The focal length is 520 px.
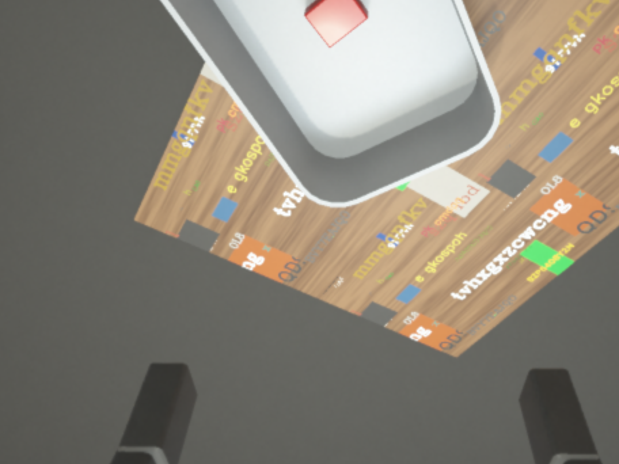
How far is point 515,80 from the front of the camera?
380 mm

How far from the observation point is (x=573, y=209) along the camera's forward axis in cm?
45.0

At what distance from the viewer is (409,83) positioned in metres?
0.386

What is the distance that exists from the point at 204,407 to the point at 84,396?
0.496 feet

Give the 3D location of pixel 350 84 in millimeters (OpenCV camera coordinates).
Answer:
(32, -111, 390)

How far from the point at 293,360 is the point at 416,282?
188 millimetres

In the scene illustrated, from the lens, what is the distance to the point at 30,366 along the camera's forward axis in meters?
0.655

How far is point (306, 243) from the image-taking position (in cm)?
49.8

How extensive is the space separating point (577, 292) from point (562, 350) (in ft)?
0.318

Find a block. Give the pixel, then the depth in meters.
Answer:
(335,15), 0.342 meters

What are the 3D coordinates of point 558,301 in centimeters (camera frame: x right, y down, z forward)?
(26.3, 7.4, 52.7)

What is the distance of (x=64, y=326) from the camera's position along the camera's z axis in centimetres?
60.1

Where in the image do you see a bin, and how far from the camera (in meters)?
(352, 88), 0.392 meters

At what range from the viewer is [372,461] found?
0.763 m

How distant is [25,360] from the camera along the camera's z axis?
0.646 metres

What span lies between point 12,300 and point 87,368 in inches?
4.94
